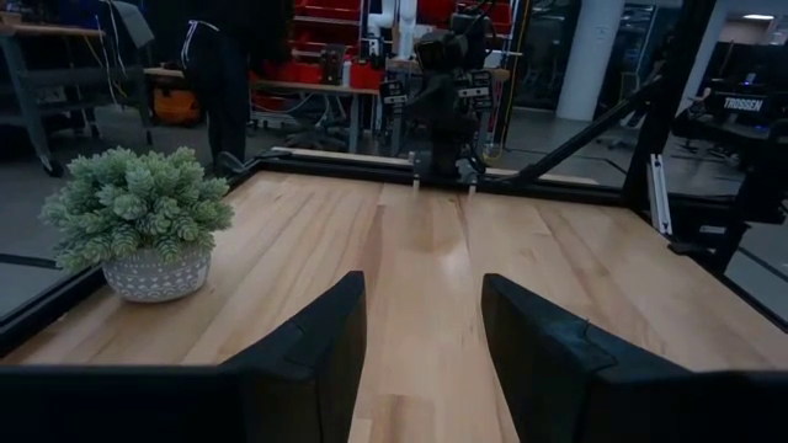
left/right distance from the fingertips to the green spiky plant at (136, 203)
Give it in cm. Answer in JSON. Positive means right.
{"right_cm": -22.5}
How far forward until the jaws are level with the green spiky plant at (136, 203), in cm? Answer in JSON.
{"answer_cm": 21.4}
